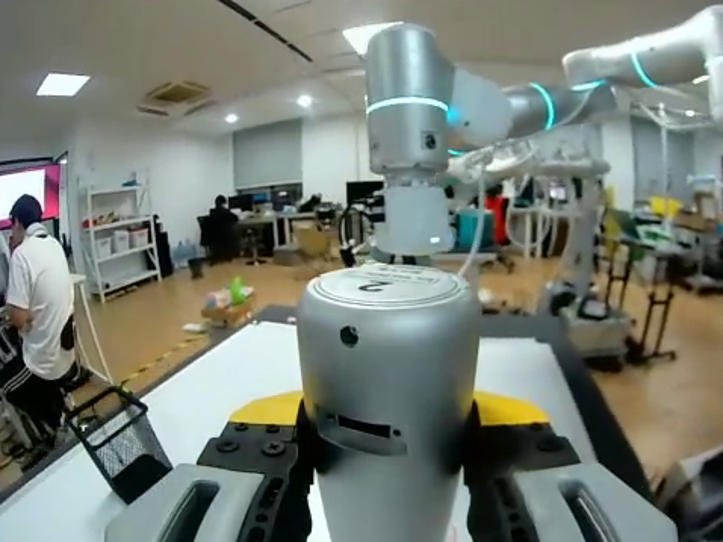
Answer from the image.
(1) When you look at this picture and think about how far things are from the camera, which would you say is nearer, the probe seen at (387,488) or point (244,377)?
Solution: The probe seen at (387,488).
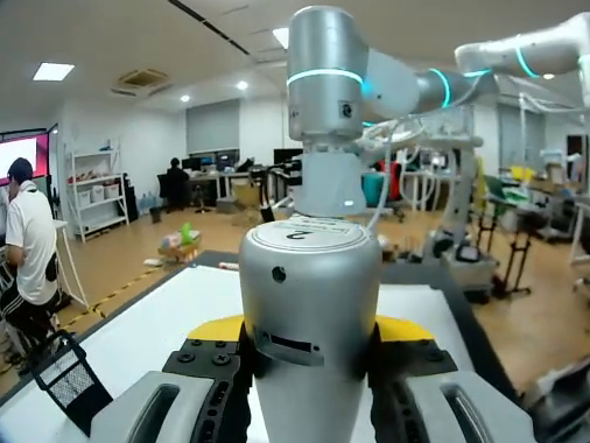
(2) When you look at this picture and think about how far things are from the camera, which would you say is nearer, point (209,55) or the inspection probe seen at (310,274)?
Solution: The inspection probe seen at (310,274).
